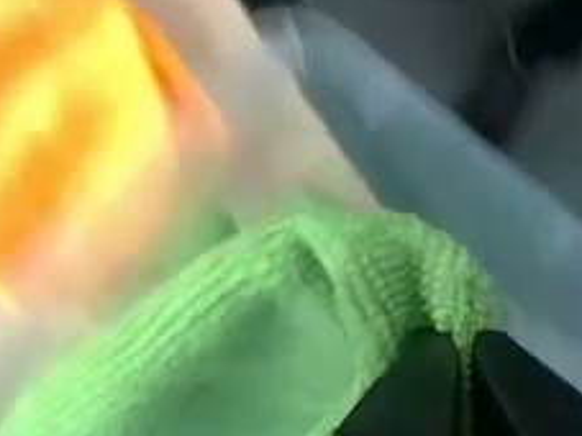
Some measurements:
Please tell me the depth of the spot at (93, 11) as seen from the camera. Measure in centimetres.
roughly 43.7 centimetres
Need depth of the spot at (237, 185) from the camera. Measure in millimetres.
roughly 450 millimetres
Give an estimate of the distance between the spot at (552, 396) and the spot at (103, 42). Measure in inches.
roughly 15.3 inches
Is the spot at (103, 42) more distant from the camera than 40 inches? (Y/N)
N
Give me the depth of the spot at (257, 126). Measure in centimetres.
roughly 46.1 centimetres
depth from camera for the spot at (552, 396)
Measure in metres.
roughly 0.080 metres
